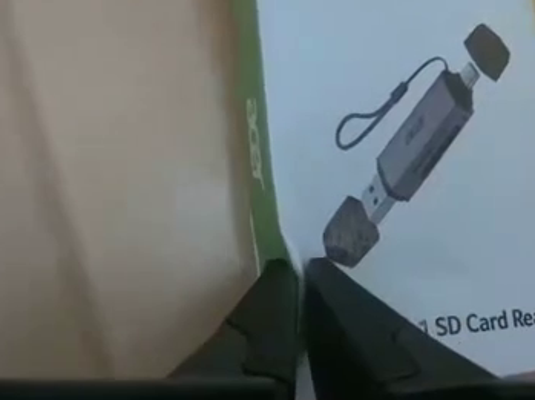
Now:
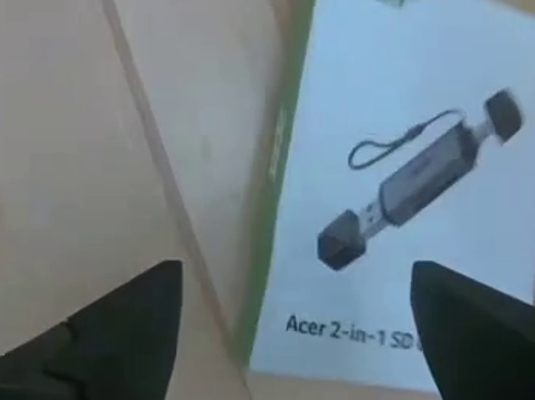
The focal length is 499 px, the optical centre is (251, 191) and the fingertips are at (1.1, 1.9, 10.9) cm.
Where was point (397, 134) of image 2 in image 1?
[382, 99]
